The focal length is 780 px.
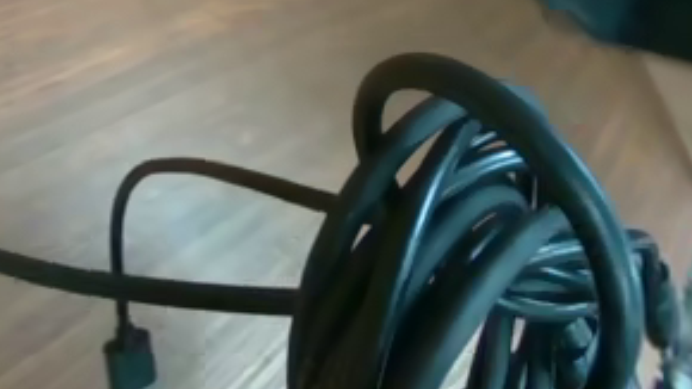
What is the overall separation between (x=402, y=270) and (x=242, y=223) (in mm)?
288

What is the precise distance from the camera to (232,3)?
1.342ft

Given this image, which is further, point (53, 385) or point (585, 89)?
point (585, 89)

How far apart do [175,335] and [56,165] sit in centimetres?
8.6

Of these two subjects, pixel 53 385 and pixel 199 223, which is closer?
pixel 53 385

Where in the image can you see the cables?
(476, 280)

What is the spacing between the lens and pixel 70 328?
295mm

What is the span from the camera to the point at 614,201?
26.93 inches

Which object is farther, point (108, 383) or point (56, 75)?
point (56, 75)

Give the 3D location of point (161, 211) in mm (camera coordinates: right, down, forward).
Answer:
(-82, 7, 339)

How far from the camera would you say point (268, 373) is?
35.6 cm

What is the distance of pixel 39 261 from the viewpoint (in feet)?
0.923

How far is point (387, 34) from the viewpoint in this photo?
506 millimetres

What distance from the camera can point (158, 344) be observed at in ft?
1.051

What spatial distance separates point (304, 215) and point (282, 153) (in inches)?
1.35

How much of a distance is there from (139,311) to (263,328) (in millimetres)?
66

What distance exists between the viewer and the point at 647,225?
722 mm

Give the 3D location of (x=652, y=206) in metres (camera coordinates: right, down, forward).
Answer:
(0.291, 0.011, 0.744)
